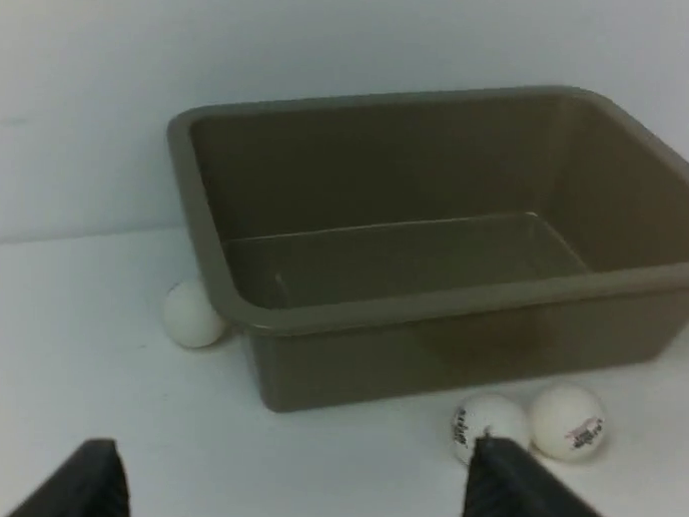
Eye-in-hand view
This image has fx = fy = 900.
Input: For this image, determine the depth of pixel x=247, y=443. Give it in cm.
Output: 47.3 centimetres
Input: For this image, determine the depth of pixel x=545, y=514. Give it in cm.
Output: 9.5 centimetres
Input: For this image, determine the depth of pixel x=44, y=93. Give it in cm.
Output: 54.7 centimetres
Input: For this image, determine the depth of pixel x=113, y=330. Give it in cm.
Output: 53.7 centimetres
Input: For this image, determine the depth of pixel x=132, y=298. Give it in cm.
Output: 56.4 centimetres
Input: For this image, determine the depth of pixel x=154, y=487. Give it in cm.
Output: 44.3 centimetres
